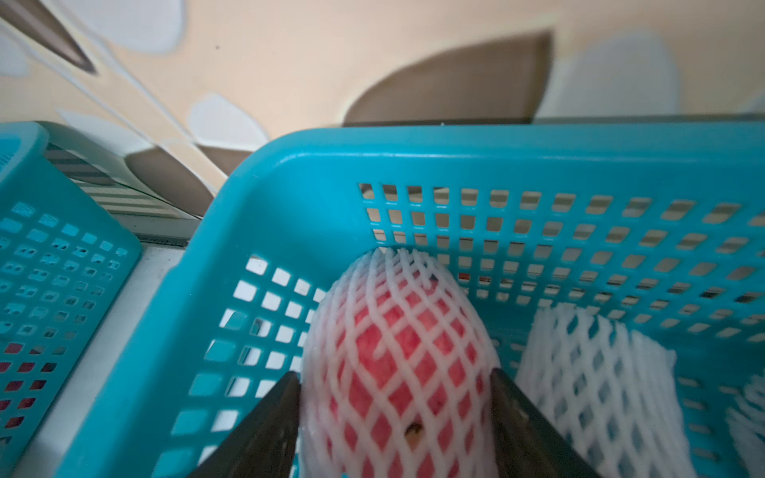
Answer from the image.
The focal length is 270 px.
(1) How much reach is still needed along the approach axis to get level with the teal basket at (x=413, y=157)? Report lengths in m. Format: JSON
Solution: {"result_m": 0.031}
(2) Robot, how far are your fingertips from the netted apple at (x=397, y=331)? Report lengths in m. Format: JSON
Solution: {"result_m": 0.021}
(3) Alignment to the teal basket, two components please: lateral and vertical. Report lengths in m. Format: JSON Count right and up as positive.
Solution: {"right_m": 0.008, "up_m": 0.069}
